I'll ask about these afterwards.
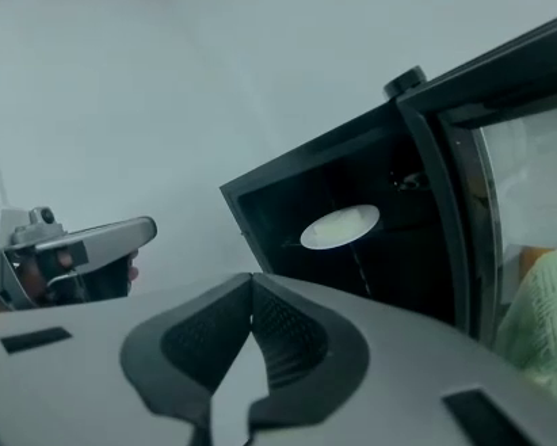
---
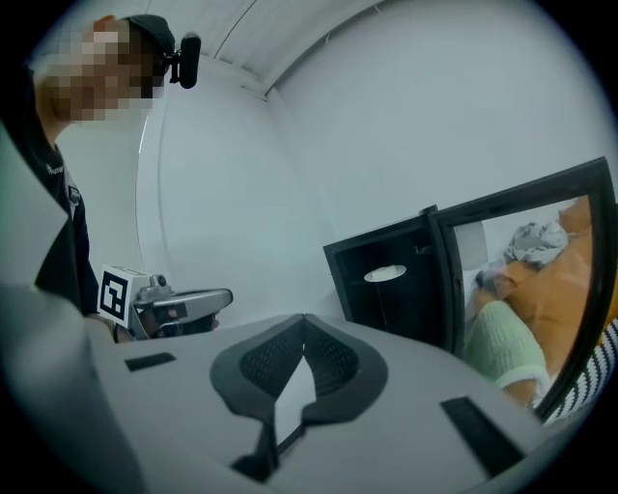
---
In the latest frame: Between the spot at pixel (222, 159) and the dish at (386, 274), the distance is 103.8 centimeters.
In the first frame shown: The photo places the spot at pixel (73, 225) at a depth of 45.9 centimeters.
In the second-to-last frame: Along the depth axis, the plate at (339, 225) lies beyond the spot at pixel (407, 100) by 26.5 centimeters.
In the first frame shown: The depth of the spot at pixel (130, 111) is 57.9 centimeters.
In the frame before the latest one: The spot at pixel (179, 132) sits 71.2 centimeters from the camera.
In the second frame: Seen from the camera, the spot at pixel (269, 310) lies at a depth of 71.2 centimeters.
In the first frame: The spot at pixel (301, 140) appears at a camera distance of 80.7 centimeters.
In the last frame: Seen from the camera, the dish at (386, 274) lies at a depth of 48.6 centimeters.
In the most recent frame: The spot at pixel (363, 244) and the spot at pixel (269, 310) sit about 57.4 centimeters from each other.
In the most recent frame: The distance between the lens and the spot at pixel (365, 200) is 90.1 centimeters.
